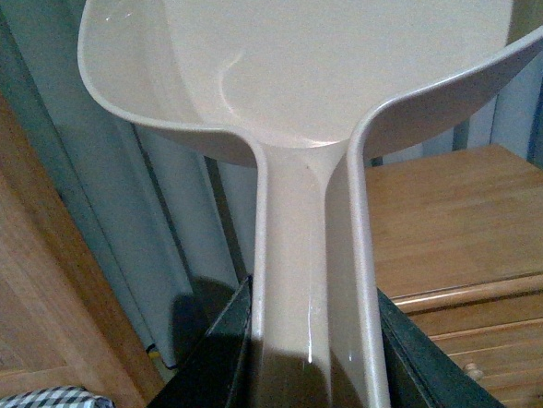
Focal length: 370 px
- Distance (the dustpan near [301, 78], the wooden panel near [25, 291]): 38.4 cm
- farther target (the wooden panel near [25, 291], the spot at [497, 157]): the spot at [497, 157]
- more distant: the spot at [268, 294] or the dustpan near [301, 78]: the dustpan near [301, 78]
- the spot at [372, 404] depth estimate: 6.7 cm
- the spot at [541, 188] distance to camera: 62.5 cm
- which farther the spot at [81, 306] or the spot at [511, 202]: the spot at [511, 202]
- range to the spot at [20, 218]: 35.5 cm
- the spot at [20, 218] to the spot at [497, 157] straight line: 82.6 cm
